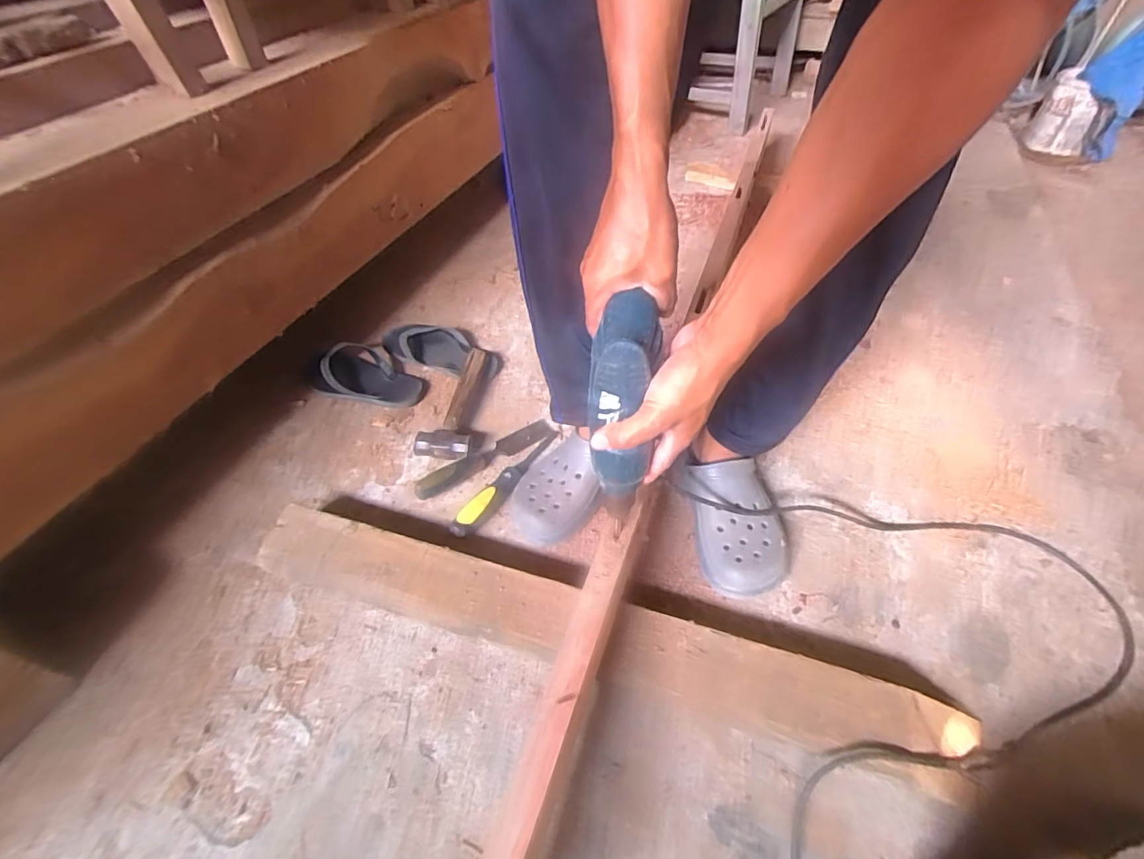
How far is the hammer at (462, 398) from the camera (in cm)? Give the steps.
Opposite edges: (486, 351), (417, 456)
Physical size parallel to the image plane: about 21.9 cm
Apparent size = sqrt((486 - 417)^2 + (456 - 351)^2) = 126 px
Focal length: about 500 px
Distance = focal length * physical size / apparent size = 500 * 21.9 / 126 = 86.9 cm
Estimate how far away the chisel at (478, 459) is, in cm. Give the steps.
Opposite edges: (415, 494), (549, 423)
Physical size parallel to the image plane: about 24.3 cm
Apparent size = sqrt((549 - 415)^2 + (494 - 423)^2) = 152 px
Distance = focal length * physical size / apparent size = 500 * 24.3 / 152 = 79.9 cm
